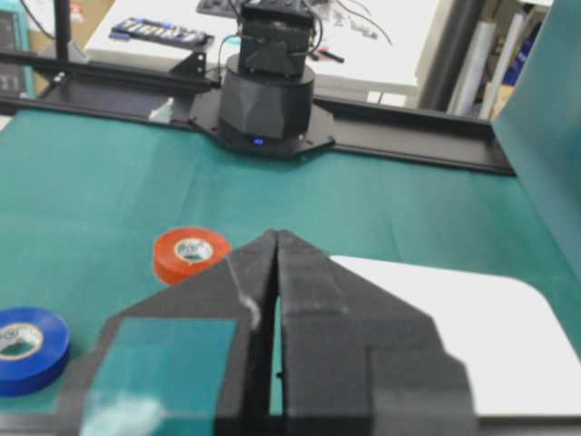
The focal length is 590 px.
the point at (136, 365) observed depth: 3.1 inches
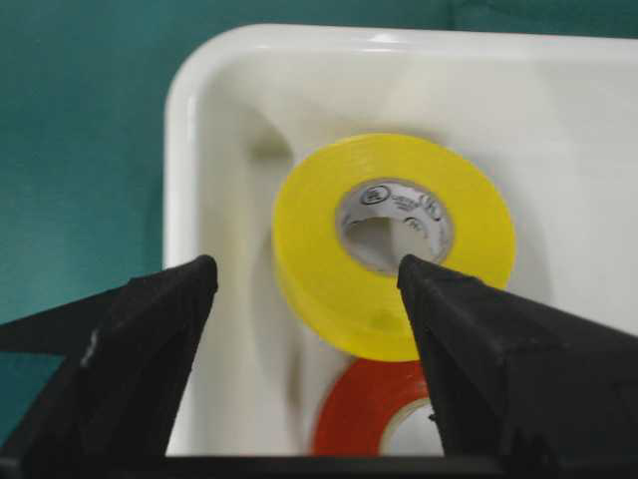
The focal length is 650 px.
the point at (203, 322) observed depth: 6.0 inches
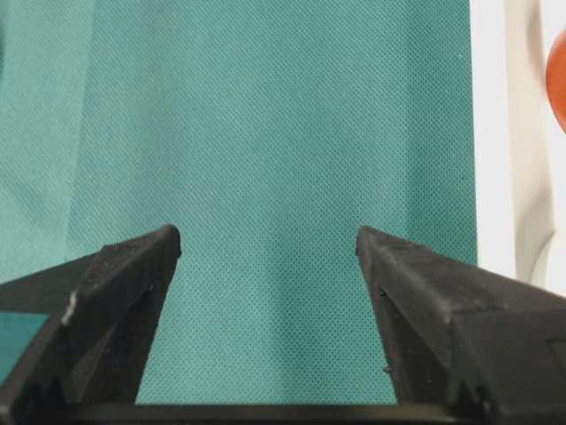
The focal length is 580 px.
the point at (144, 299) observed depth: 5.3 inches
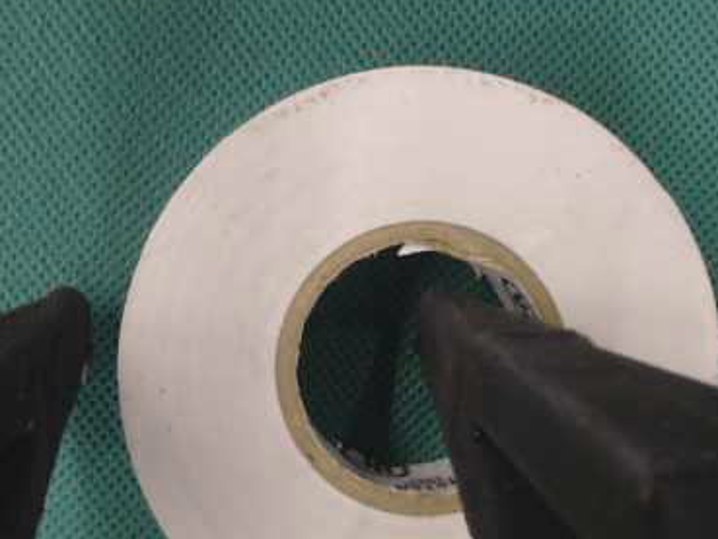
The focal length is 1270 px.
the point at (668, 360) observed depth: 6.3 inches
